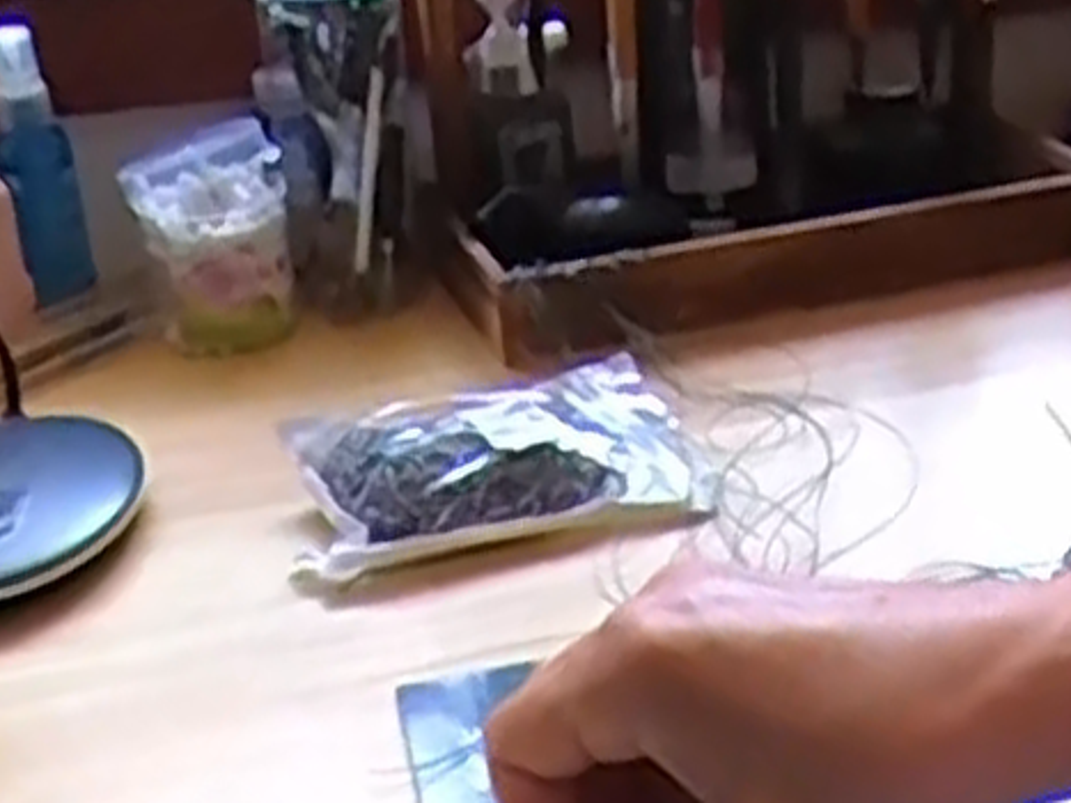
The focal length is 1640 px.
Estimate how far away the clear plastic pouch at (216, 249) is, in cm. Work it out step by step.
Endpoints: (189, 136), (256, 348)
Physical span ~ 9.4 cm
Span in pixels = sqrt((256 - 189)**2 + (348 - 136)**2) = 222 px
Distance = focal length * physical span / span in pixels = 1640 * 9.4 / 222 = 69.4 cm
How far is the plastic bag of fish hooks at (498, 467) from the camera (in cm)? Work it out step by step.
Endpoints: (295, 560), (716, 479)
Physical span ~ 14.8 cm
Span in pixels = sqrt((716 - 295)**2 + (560 - 479)**2) = 429 px
Distance = focal length * physical span / span in pixels = 1640 * 14.8 / 429 = 56.6 cm
